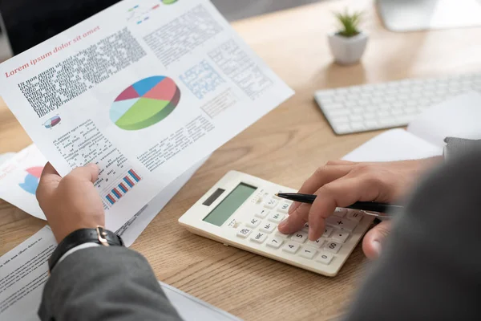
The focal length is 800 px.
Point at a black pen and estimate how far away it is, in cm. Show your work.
Position in the image: (353, 207)
Opposite edges: (276, 194), (401, 209)
Span in pixels = sqrt((401 - 276)^2 + (209 - 194)^2) = 126 px
Real span: about 12.9 cm
Depth = focal length * real span / span in pixels = 800 * 12.9 / 126 = 81.9 cm
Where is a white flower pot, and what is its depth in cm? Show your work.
Position in the image: (347, 47)
Opposite edges: (331, 50), (366, 43)
Span in pixels = sqrt((366 - 331)^2 + (50 - 43)^2) = 36 px
Real span: about 5.4 cm
Depth = focal length * real span / span in pixels = 800 * 5.4 / 36 = 120.0 cm
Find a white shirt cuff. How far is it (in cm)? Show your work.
Position in the image: (77, 249)
Opposite edges: (57, 262), (98, 243)
Span in pixels = sqrt((98 - 57)^2 + (262 - 243)^2) = 45 px
Real span: about 4.3 cm
Depth = focal length * real span / span in pixels = 800 * 4.3 / 45 = 76.4 cm
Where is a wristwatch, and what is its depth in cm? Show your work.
Position in the image: (82, 239)
Opposite edges: (48, 259), (115, 233)
Span in pixels = sqrt((115 - 48)^2 + (259 - 233)^2) = 72 px
Real span: about 7.0 cm
Depth = focal length * real span / span in pixels = 800 * 7.0 / 72 = 77.8 cm
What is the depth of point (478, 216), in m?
0.560
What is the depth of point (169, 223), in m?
0.897
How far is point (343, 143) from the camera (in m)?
1.021
